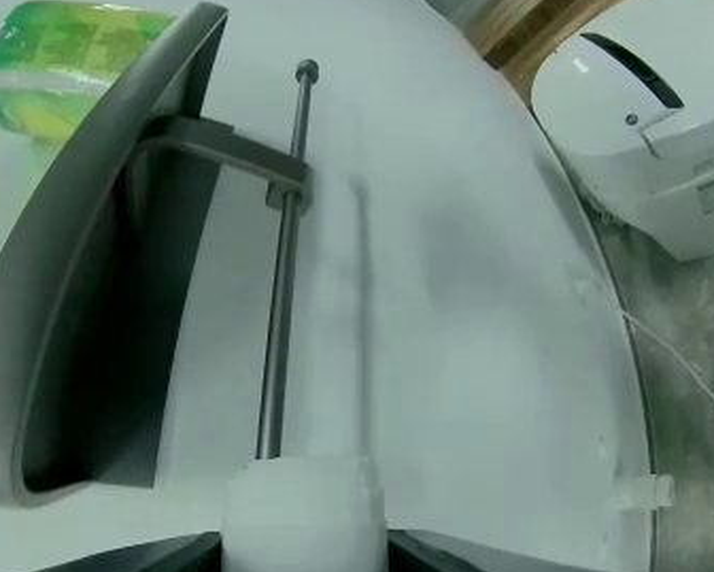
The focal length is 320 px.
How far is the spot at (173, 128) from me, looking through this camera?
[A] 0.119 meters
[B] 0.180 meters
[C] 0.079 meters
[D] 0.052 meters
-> A
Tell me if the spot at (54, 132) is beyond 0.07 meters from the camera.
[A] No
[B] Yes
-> B
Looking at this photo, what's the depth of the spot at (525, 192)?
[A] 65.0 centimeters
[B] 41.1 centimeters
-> A
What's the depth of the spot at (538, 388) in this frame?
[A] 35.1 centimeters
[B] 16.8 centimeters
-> A
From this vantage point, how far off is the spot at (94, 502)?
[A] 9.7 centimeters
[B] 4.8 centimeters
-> A
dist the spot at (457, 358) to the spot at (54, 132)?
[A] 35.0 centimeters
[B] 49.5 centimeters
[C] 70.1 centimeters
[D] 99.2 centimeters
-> A
